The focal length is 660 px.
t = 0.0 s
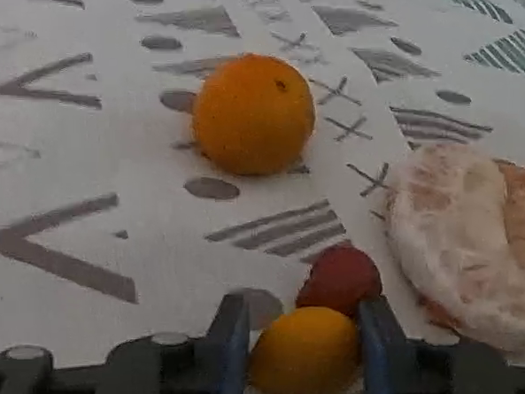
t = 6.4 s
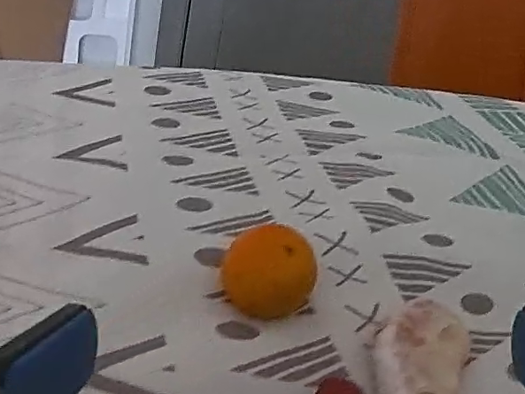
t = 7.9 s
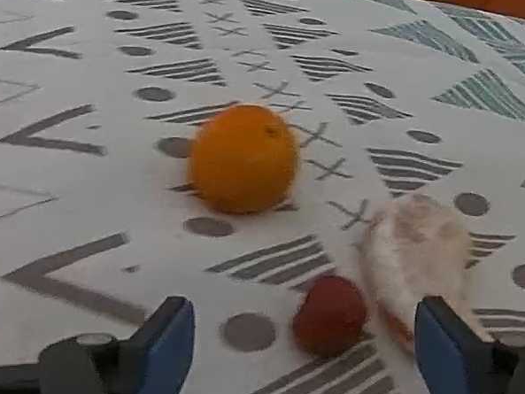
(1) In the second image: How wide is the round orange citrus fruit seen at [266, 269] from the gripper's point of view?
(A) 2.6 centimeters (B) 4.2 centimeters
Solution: B
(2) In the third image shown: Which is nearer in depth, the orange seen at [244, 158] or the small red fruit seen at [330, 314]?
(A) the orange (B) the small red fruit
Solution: B
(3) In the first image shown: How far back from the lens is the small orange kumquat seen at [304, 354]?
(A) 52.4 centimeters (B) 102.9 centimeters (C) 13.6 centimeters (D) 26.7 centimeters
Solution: C
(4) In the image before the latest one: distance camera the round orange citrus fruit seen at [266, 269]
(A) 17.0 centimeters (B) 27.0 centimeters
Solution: B
